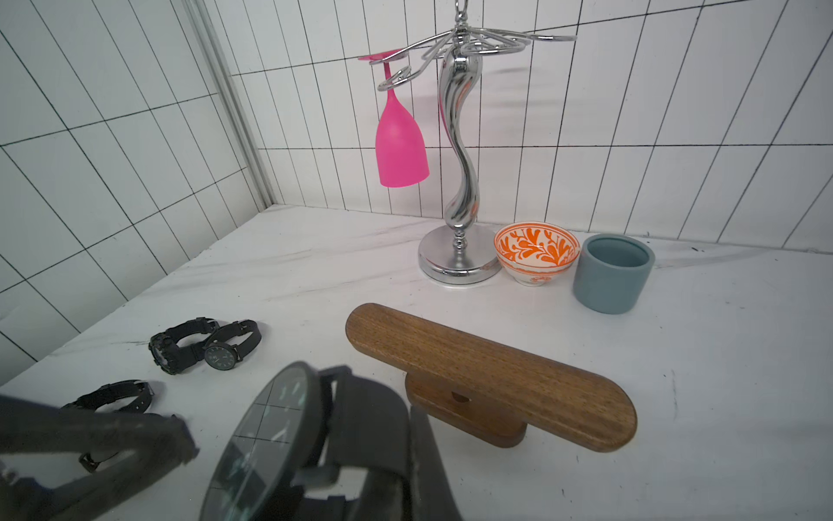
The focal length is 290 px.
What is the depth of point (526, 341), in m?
0.367
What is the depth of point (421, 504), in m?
0.061
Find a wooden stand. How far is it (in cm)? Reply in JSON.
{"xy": [490, 387], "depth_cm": 24.5}
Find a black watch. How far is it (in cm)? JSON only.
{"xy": [175, 359], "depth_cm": 37.9}
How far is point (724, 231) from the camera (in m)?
0.474
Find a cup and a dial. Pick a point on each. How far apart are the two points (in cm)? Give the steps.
Cup: pixel (603, 286), depth ≈ 36.4 cm
Dial: pixel (221, 359), depth ≈ 38.3 cm
Offset in the image plane ≈ 49.7 cm
Depth offset = 38.3 - 36.4 = 1.9 cm
Distance = √(offset in the image plane² + depth offset²) = √(49.7² + 1.9²) = 49.7 cm
